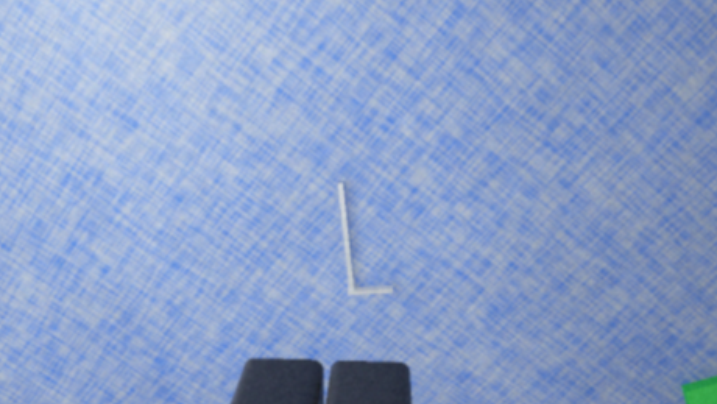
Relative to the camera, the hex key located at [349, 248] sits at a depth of 0.264 m.
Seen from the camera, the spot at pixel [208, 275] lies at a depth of 0.276 m.
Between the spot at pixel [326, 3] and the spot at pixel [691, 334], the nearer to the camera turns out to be the spot at pixel [326, 3].
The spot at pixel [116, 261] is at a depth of 0.276 m.
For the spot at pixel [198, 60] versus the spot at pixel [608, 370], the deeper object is the spot at pixel [608, 370].
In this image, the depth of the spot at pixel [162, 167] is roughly 0.258 m.
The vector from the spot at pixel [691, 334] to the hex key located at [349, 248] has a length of 0.167 m.
